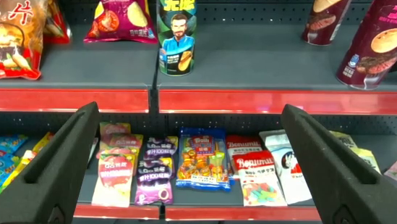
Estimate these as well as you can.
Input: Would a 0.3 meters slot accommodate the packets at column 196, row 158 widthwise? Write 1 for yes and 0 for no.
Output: 1
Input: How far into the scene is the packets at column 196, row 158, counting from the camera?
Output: 75.8 centimeters
